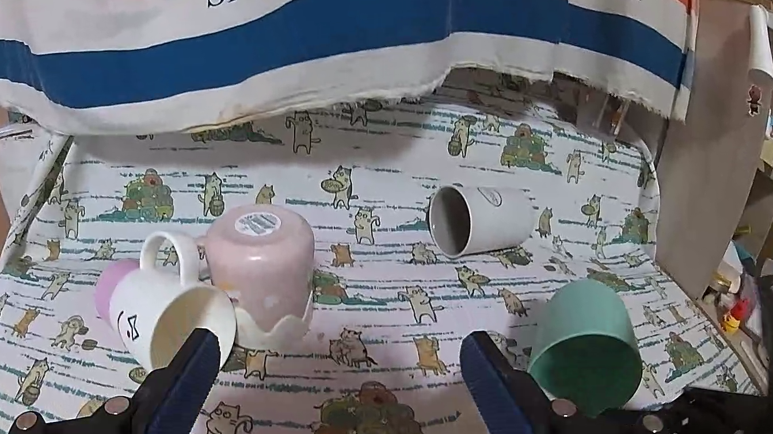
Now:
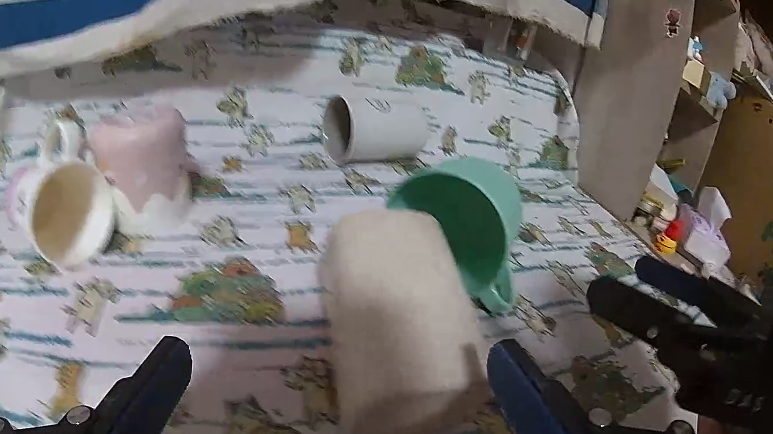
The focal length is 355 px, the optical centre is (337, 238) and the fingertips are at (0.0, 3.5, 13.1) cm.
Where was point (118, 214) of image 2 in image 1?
[238, 329]
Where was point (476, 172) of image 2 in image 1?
[605, 306]
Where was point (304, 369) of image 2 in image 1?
out of view
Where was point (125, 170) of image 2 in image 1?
[252, 290]
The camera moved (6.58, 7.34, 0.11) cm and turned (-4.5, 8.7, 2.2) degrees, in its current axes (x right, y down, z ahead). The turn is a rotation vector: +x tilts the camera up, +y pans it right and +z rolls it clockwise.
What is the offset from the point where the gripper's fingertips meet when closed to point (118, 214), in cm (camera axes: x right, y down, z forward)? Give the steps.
Match in image 1: (238, 329)
Lens distortion: too large to triangulate
Estimated depth ≈ 24.8 cm
Right of the camera ≈ -17.8 cm
Down from the camera ≈ -2.0 cm
Offset = (right, down, depth) - fingertips = (-17.8, -2.0, 24.8) - (0.0, 3.5, 13.1) = (-17.8, -5.5, 11.7) cm
If I closed now, would that point be between the fingertips? no
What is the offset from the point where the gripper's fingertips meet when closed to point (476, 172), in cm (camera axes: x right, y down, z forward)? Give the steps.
Match in image 1: (605, 306)
Lens distortion: too large to triangulate
Estimated depth ≈ 21.3 cm
Right of the camera ≈ 9.0 cm
Down from the camera ≈ -4.2 cm
Offset = (right, down, depth) - fingertips = (9.0, -4.2, 21.3) - (0.0, 3.5, 13.1) = (9.0, -7.7, 8.2) cm
If I closed now, would that point be between the fingertips? no
